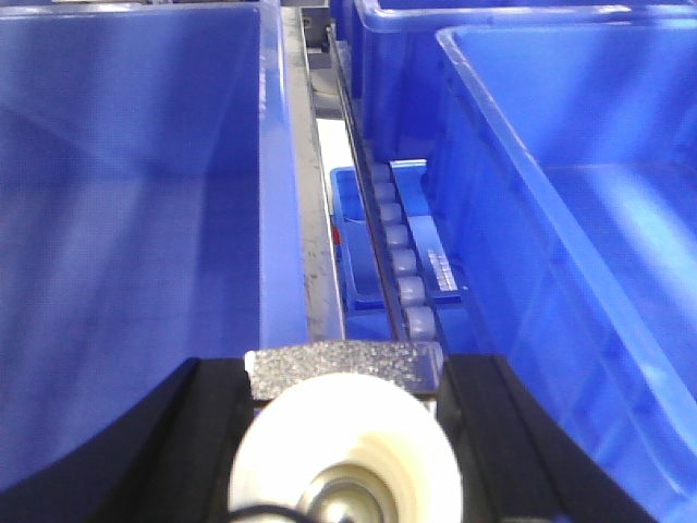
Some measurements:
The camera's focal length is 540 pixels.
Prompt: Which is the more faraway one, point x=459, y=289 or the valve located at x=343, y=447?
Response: Point x=459, y=289.

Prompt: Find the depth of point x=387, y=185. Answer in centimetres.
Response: 58.2 centimetres, roughly.

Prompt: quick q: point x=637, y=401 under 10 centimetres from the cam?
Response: no

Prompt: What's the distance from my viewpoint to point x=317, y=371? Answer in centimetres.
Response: 10.6 centimetres or so.

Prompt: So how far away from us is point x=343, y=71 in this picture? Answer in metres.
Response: That's 0.730 metres.

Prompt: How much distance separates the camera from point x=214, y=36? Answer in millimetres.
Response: Its depth is about 447 millimetres.

